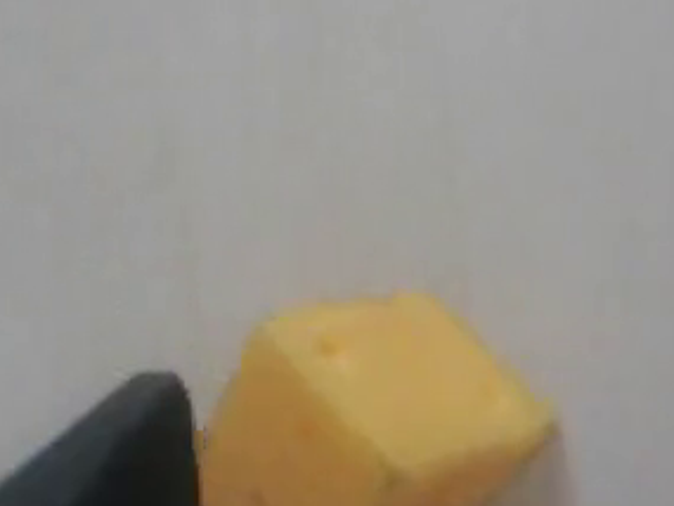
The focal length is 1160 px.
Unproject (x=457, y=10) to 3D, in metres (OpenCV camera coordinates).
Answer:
(0.024, -0.048, 0.227)

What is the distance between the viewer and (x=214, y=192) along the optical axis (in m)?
0.236

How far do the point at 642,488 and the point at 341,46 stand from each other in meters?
0.105

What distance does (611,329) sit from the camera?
0.197m

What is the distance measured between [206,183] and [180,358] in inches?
1.39

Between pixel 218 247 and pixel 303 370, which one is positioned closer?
pixel 303 370

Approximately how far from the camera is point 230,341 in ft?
0.739

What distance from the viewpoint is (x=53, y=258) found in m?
0.246

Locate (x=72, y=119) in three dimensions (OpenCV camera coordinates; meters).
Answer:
(-0.055, -0.028, 0.253)

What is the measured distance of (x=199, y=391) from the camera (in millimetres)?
225

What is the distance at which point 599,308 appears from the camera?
7.83 inches

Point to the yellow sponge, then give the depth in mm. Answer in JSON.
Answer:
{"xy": [363, 478], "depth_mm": 157}

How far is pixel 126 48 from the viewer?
0.253 m

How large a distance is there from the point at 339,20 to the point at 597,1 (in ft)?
0.172

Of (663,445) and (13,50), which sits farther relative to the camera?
(13,50)

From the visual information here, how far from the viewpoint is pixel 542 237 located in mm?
207

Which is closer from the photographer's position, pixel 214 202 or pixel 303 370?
pixel 303 370

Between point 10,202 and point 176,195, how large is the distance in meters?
0.039
